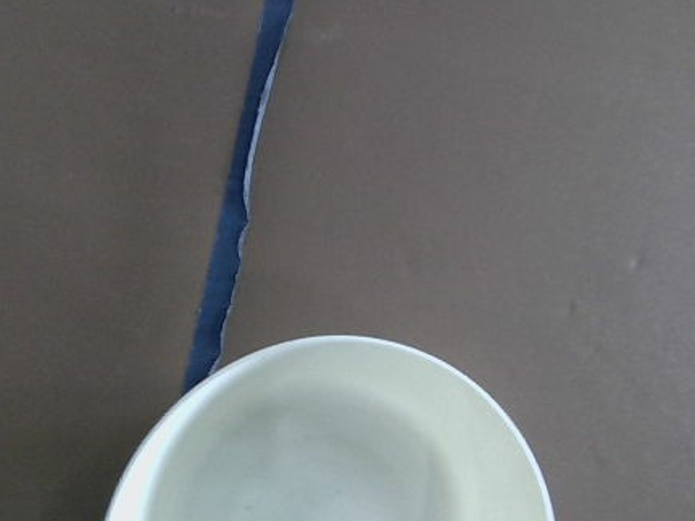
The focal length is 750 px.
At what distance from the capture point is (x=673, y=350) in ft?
0.860

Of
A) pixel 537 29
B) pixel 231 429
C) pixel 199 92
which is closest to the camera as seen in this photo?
pixel 231 429

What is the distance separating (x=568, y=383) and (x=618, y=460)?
0.031m

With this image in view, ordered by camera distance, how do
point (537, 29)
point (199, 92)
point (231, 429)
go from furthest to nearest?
1. point (537, 29)
2. point (199, 92)
3. point (231, 429)

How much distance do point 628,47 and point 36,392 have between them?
0.771 ft

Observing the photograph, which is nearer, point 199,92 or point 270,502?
point 270,502

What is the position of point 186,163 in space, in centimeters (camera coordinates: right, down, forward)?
(-5.3, -3.2, 24.6)

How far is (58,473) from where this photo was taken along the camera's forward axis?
0.227 m

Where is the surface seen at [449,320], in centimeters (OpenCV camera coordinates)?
(3.4, 2.0, 25.2)

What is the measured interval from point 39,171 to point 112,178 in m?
0.022

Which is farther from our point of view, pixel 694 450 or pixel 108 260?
pixel 694 450

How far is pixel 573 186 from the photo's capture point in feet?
0.870

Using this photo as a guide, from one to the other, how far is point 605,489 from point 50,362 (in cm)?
18.6

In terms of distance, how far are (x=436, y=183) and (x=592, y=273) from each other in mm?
63

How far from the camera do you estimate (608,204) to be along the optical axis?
0.873ft

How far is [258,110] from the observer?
0.251 meters

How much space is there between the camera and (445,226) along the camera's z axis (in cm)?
25.6

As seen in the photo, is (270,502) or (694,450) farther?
(694,450)

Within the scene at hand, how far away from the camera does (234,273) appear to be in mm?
243

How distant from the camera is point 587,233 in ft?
0.865

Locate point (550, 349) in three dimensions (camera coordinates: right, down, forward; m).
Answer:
(0.069, 0.030, 0.256)

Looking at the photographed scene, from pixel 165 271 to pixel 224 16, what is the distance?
89mm

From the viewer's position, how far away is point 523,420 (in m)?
0.251
